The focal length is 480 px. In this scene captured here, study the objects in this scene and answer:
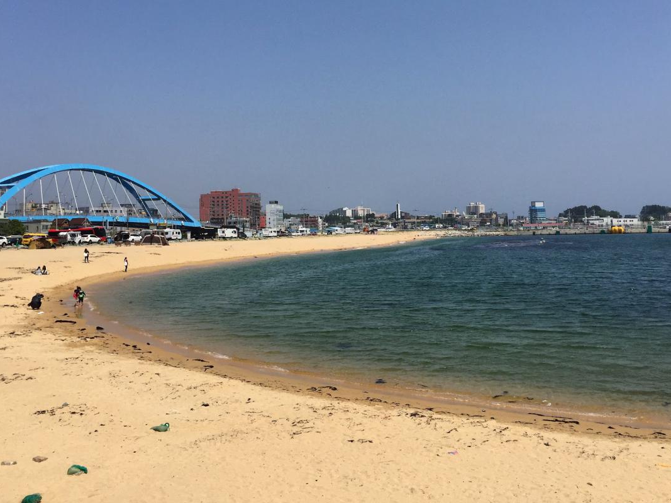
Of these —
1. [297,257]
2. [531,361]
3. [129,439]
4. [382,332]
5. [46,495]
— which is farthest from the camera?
[297,257]

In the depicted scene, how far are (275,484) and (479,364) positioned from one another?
319 inches

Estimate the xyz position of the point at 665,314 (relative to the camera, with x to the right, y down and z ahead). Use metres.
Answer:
(14.41, 2.75, 20.28)

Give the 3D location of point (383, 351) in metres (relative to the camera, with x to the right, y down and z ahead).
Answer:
(1.48, 3.08, 14.67)

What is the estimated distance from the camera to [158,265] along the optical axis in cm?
4903

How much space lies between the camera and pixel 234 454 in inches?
284

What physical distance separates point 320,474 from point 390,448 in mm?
1402

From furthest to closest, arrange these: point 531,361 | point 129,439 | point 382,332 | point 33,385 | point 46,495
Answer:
1. point 382,332
2. point 531,361
3. point 33,385
4. point 129,439
5. point 46,495

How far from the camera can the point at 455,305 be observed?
23.8 meters

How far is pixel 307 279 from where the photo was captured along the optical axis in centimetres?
3782

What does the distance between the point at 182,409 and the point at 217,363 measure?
4.22 m

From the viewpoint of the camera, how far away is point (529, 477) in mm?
6410

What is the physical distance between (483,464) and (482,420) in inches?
80.3

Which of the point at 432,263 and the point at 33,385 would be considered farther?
the point at 432,263

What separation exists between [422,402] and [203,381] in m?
5.06

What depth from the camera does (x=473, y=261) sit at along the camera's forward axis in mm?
57242

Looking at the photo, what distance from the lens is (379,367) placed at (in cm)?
1289

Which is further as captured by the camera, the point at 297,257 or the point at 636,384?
the point at 297,257

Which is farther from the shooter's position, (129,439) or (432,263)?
(432,263)

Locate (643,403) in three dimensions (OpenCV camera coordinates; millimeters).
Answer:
(6477, 3203, 9788)

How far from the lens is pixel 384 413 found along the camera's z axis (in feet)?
30.3

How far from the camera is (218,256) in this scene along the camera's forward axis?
6264 cm

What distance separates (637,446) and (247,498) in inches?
243
